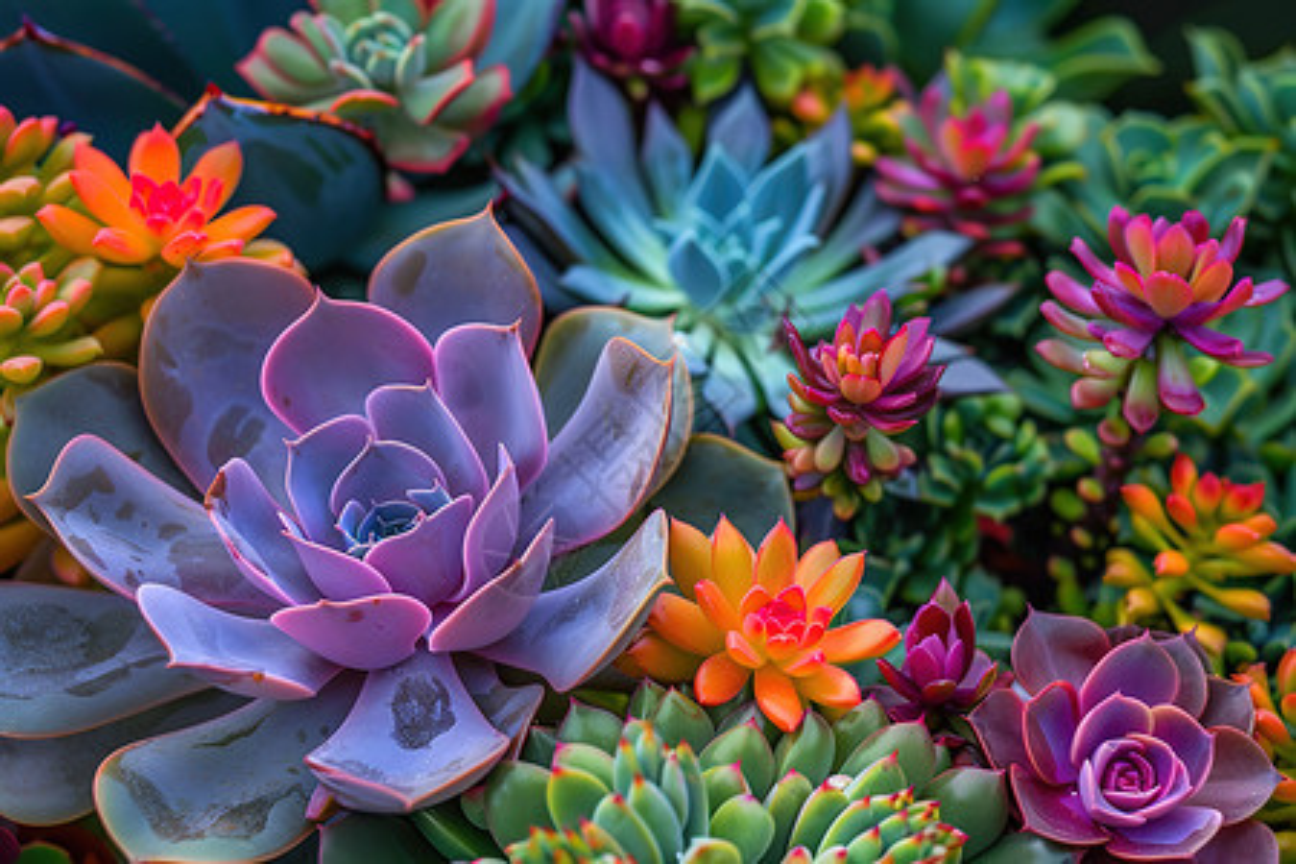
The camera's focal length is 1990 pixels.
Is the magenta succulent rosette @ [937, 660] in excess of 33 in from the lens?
no

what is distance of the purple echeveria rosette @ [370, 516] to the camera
approximately 45.7 cm

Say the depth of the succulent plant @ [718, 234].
approximately 54.7 cm

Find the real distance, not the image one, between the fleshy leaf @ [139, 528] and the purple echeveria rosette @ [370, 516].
approximately 5.3 cm

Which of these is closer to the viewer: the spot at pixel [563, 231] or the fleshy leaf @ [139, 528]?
the fleshy leaf @ [139, 528]

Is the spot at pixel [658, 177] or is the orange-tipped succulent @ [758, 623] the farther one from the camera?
the spot at pixel [658, 177]

